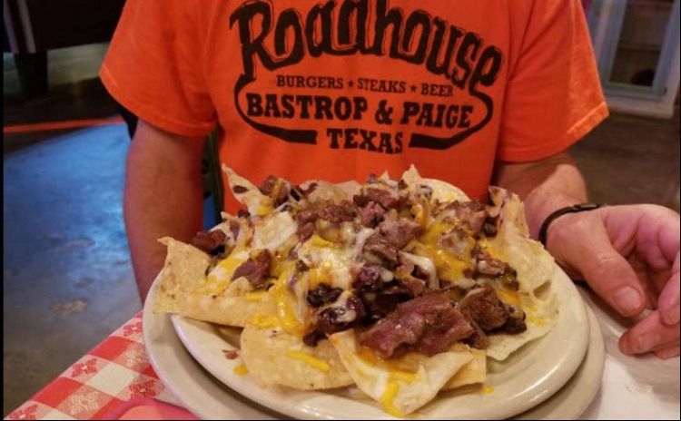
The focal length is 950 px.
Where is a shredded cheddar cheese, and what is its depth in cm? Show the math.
Location: (309, 359)
Opposite edges: (286, 350), (330, 368)
Apparent span = sqrt((330 - 286)^2 + (368 - 350)^2) = 48 px
Physical span ≈ 2.6 cm
Distance from the camera = focal length * physical span / apparent span = 950 * 2.6 / 48 = 51.5 cm
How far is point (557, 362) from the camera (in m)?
0.53
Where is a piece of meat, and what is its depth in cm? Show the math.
Location: (418, 327)
Opposite edges: (360, 342), (464, 317)
Apparent span = sqrt((464 - 360)^2 + (342 - 317)^2) = 107 px
Physical span ≈ 6.1 cm
Distance from the camera = focal length * physical span / apparent span = 950 * 6.1 / 107 = 54.2 cm
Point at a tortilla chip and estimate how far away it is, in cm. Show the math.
Location: (527, 271)
Opposite edges: (514, 195), (528, 340)
Apparent span = sqrt((528 - 514)^2 + (340 - 195)^2) = 146 px
Physical span ≈ 9.3 cm
Distance from the camera = focal length * physical span / apparent span = 950 * 9.3 / 146 = 60.5 cm
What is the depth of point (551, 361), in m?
0.53
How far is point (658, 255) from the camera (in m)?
0.59
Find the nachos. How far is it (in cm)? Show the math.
Location: (366, 284)
Opposite edges: (162, 276), (554, 298)
Apparent span = sqrt((554 - 162)^2 + (298 - 276)^2) = 393 px
Physical span ≈ 23.4 cm
Distance from the camera = focal length * physical span / apparent span = 950 * 23.4 / 393 = 56.6 cm
